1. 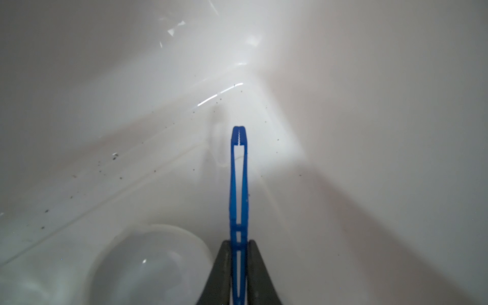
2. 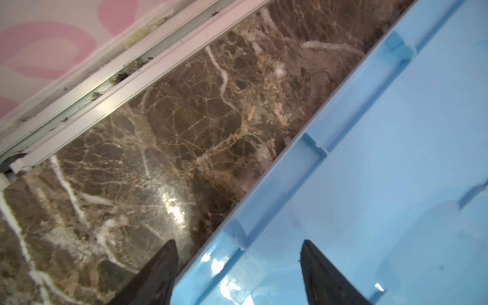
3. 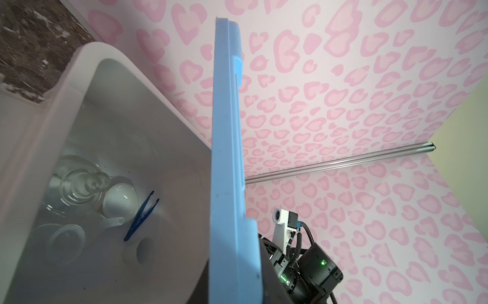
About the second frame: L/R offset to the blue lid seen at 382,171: right: 0.094 m
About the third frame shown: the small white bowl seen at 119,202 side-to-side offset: left: 0.215 m
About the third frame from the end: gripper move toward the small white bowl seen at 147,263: left: 0.056 m, down: 0.020 m, forward: 0.007 m
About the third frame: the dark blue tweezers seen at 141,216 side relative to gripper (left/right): left
